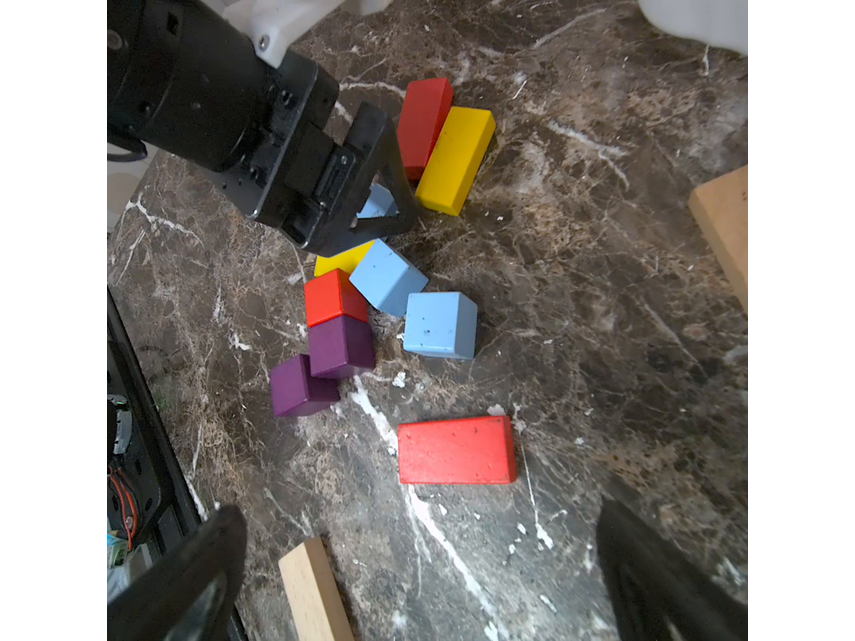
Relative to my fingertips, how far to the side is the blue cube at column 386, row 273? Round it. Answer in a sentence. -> The side offset from the fingertips to the blue cube at column 386, row 273 works out to 0.02 meters to the left.
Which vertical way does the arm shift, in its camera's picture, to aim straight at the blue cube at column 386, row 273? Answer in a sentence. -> In the camera picture, the jaws need to travel toward the blue cube at column 386, row 273 by going up.
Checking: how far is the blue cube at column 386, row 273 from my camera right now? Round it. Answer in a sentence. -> Measured from the camera, the blue cube at column 386, row 273 is 0.21 meters away.
